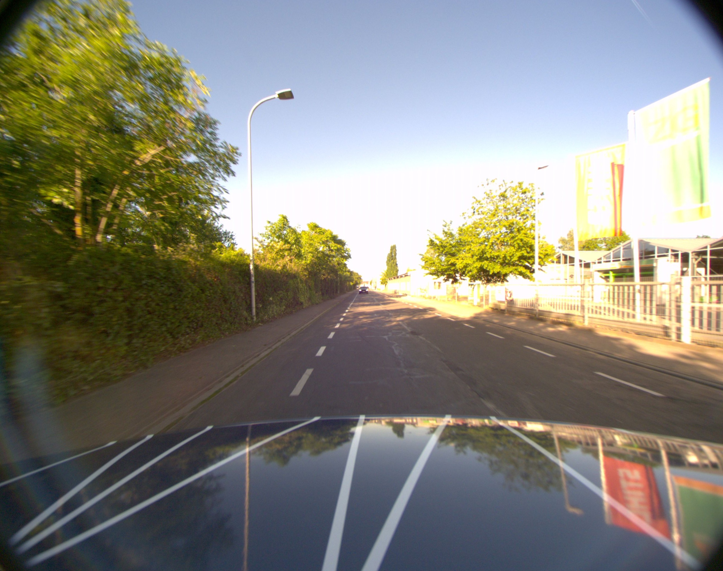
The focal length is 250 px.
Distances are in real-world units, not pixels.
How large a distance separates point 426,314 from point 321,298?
1463cm

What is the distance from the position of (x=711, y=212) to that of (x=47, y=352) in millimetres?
13752

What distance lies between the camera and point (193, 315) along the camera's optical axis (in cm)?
641

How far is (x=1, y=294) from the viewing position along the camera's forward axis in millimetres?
3471

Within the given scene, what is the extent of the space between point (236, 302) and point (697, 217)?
44.3ft

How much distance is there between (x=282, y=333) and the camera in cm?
910

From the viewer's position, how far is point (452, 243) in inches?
812

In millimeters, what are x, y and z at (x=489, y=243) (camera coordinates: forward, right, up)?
(14810, 7371, 2632)

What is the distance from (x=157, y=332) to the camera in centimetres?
545

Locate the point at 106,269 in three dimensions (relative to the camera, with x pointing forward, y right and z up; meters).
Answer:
(4.30, -4.35, 0.33)

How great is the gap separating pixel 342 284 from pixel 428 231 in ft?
104

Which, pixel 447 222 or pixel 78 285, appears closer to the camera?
pixel 78 285

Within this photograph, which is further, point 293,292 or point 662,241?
point 662,241

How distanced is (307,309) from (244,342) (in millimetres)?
10031

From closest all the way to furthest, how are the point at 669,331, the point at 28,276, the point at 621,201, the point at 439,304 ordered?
the point at 28,276
the point at 669,331
the point at 621,201
the point at 439,304

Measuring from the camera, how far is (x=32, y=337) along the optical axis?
10.9ft

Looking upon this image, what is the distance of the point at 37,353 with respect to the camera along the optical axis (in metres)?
3.36

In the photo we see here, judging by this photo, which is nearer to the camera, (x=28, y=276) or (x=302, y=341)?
(x=28, y=276)

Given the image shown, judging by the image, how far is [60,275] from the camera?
3926 millimetres

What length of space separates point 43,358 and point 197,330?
3.24 m

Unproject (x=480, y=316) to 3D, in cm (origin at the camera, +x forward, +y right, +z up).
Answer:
(1219, 566, -136)

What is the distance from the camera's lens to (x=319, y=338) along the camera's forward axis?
8314 mm

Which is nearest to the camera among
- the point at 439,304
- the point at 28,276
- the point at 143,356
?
the point at 28,276
